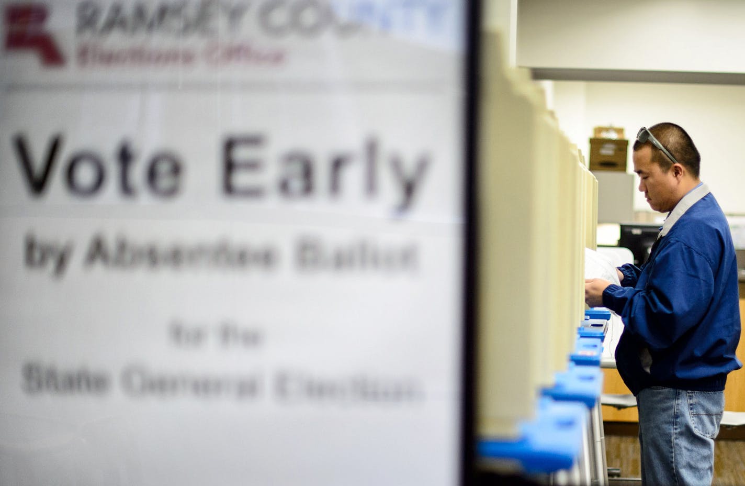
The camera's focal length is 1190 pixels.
Can you tell how far the black sunglasses at pixel (655, 142) is from the camera in feet? Digits only.

9.8

Estimate depth: the ballot paper at pixel (611, 275). I need it in feet. Digits only.

10.6

Which has more distance from the camera: the black computer monitor or the spot at (355, 199)?

black computer monitor

Estimate the distance between the camera and the spot at (289, 209). I need it in feet. Digits only.

6.1

